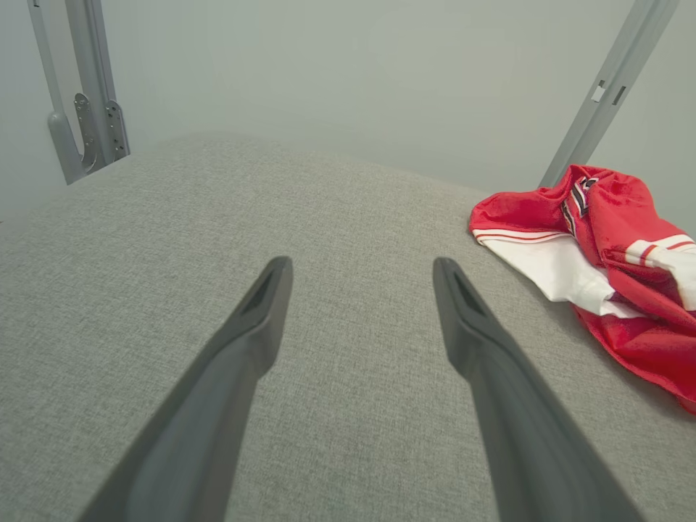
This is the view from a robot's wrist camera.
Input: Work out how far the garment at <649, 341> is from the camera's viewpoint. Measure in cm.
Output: 21.5 cm
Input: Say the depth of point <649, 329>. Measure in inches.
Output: 8.8 in
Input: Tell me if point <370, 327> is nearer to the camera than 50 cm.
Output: Yes
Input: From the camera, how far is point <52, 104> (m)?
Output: 0.604 m
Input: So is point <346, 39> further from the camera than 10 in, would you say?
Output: Yes
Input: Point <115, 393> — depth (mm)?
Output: 172 mm
